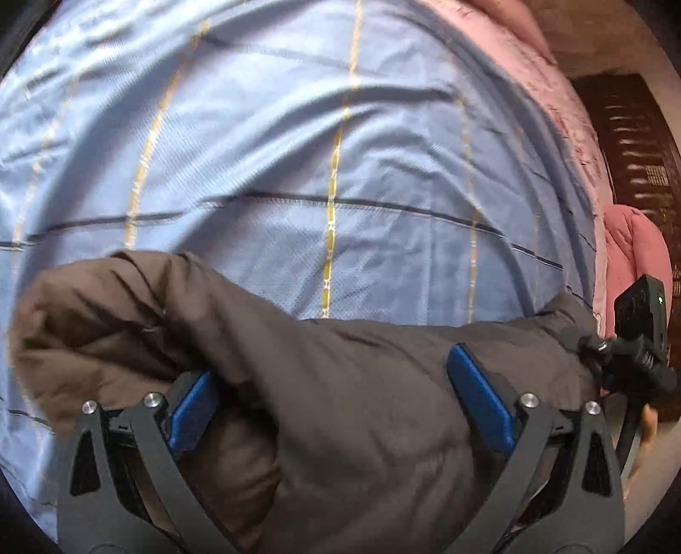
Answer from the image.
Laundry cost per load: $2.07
### Depth estimate for the point at 198,109, please. Roughly is fine. Answer in a sentence.
It's 6 in away.

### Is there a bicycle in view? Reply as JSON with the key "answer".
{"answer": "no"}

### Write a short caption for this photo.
Gripper handling dark fabric on a bed

### I want to know how far the point at 472,184 is from the camera. Roughly is fine. Answer in a sentence.
It's about 9 in away.

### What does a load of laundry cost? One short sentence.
A load of laundry costs $2.07.

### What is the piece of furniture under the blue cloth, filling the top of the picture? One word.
Bed

